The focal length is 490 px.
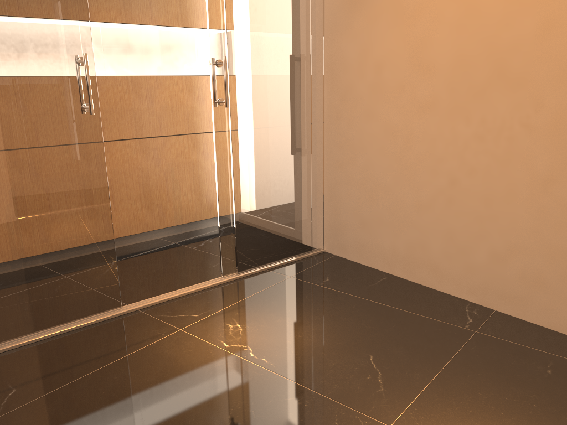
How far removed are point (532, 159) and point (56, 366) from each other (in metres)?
2.72

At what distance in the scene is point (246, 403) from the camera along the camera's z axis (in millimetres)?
2155

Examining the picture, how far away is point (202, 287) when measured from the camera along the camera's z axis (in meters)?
3.36

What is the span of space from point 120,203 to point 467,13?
3.00 metres

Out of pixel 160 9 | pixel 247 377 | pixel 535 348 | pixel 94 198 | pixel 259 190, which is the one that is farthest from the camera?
pixel 160 9

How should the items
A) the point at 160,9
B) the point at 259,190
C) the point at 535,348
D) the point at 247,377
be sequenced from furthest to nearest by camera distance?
the point at 160,9
the point at 259,190
the point at 535,348
the point at 247,377

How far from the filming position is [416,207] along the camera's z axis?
3.31 metres

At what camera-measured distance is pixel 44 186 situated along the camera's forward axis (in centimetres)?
264

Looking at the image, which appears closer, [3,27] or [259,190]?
[3,27]

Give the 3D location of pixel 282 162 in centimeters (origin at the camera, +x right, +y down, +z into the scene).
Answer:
(-1, -37, 363)

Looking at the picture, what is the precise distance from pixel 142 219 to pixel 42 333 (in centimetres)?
169

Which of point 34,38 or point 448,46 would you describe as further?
point 448,46

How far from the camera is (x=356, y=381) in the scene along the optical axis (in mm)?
2300

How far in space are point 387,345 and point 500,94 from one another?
1.52m

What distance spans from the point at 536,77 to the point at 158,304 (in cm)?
256

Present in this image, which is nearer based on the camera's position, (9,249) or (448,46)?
(9,249)

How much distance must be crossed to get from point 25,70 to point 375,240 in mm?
2480

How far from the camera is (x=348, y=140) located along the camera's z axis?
367 centimetres

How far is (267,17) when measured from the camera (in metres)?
3.31

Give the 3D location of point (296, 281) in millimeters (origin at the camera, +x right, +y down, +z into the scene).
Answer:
(92, 489, 3485)

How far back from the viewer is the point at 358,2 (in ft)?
11.1

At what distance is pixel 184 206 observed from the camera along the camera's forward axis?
4583 millimetres

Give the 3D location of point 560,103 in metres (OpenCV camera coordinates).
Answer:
(1.41, -0.56, 2.50)
